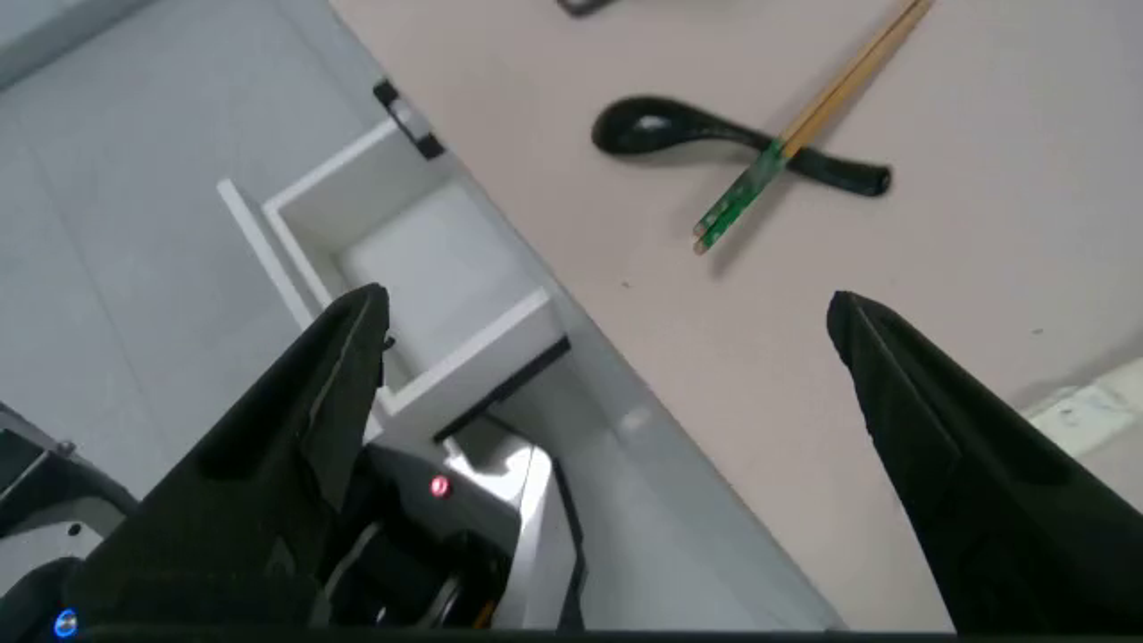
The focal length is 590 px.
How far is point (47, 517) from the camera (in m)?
0.373
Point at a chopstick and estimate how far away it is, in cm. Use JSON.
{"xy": [724, 213], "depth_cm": 32.6}
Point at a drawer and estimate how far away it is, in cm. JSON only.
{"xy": [383, 220], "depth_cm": 82.0}
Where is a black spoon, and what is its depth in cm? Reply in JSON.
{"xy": [645, 124], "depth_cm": 34.8}
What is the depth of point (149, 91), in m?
1.436
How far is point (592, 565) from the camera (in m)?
1.001
